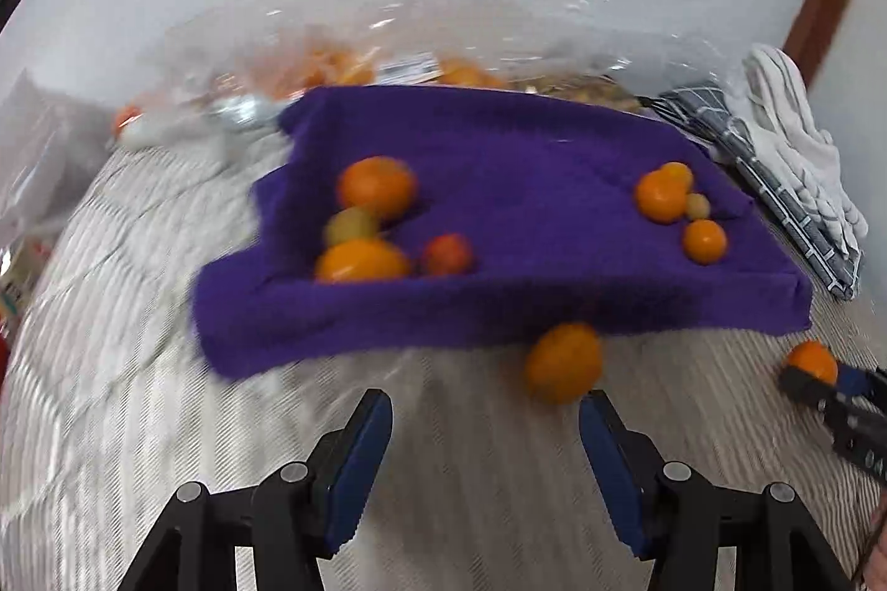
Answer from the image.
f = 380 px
width across the loose orange at pixel (x=565, y=362) (cm): 3.3
lens-to-loose orange at pixel (x=565, y=362) distance (cm): 15.0
the purple towel at pixel (x=524, y=191) camera range (cm): 25.0
